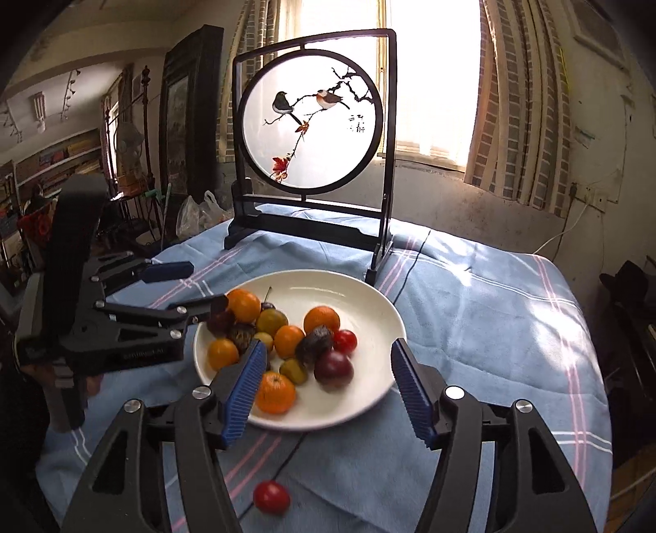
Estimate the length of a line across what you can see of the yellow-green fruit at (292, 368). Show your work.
Real span ≈ 3.0 cm
Edge pixels: (283, 362), (307, 379)
Apparent span = sqrt((307 - 283)^2 + (379 - 362)^2) = 29 px
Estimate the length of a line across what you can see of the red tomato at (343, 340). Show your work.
Real span ≈ 2.8 cm
Edge pixels: (334, 336), (356, 346)
Apparent span = sqrt((356 - 334)^2 + (346 - 336)^2) = 24 px
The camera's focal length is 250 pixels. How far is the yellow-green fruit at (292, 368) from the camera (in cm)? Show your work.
Distance = focal length * real span / apparent span = 250 * 3.0 / 29 = 25.9 cm
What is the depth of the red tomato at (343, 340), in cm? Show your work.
Distance = focal length * real span / apparent span = 250 * 2.8 / 24 = 29.2 cm
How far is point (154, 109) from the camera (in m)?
1.324
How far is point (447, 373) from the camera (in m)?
0.268
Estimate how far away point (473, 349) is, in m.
0.297
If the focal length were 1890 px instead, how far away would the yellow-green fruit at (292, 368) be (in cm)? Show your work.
Distance = focal length * real span / apparent span = 1890 * 3.0 / 29 = 195.5 cm
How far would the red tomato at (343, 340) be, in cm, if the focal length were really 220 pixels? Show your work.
Distance = focal length * real span / apparent span = 220 * 2.8 / 24 = 25.7 cm
